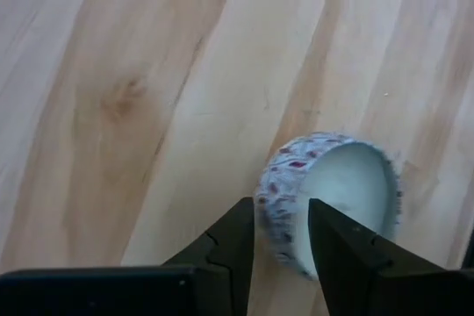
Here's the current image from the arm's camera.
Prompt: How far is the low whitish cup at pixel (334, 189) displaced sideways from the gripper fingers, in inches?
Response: right: 1.0

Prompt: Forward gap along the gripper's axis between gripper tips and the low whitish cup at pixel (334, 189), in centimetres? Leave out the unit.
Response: 1.9

